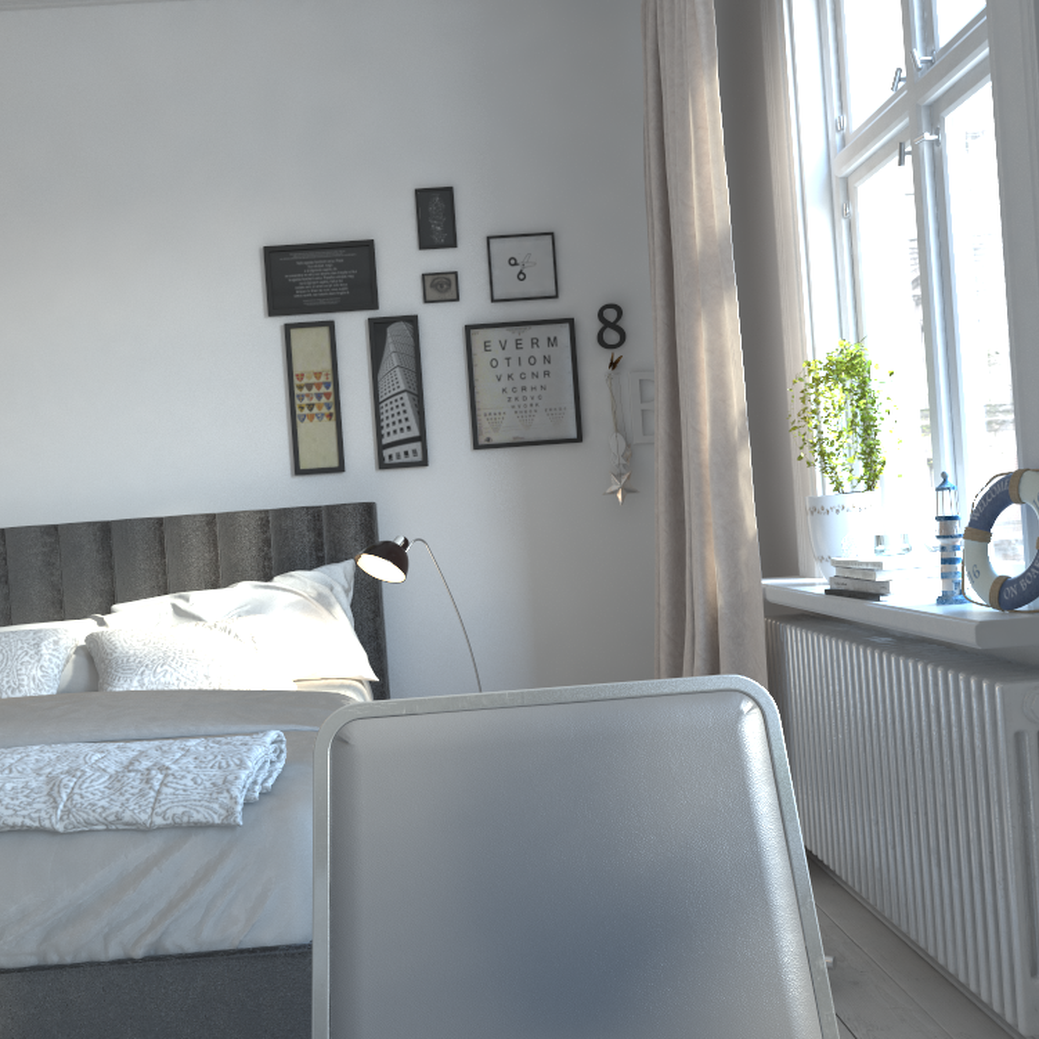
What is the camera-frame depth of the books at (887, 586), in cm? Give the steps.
Opposite edges: (827, 582), (963, 591)
True span across the line of sight ~ 27.4 cm
Span in pixels = sqrt((963 - 827)**2 + (591 - 582)**2) = 136 px
Focal length ~ 1230 px
Distance from the camera = focal length * true span / span in pixels = 1230 * 27.4 / 136 = 247.8 cm
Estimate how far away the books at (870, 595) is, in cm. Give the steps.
Opposite edges: (825, 594), (971, 599)
True span across the line of sight ~ 29.2 cm
Span in pixels = sqrt((971 - 825)**2 + (599 - 594)**2) = 146 px
Distance from the camera = focal length * true span / span in pixels = 1230 * 29.2 / 146 = 246.0 cm
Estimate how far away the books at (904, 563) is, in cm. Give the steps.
Opposite edges: (833, 567), (961, 559)
True span across the line of sight ~ 25.8 cm
Span in pixels = sqrt((961 - 833)**2 + (567 - 559)**2) = 128 px
Distance from the camera = focal length * true span / span in pixels = 1230 * 25.8 / 128 = 247.9 cm
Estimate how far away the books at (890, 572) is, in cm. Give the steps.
Opposite edges: (824, 576), (941, 575)
True span across the line of sight ~ 23.5 cm
Span in pixels = sqrt((941 - 824)**2 + (576 - 575)**2) = 117 px
Distance from the camera = focal length * true span / span in pixels = 1230 * 23.5 / 117 = 247.1 cm
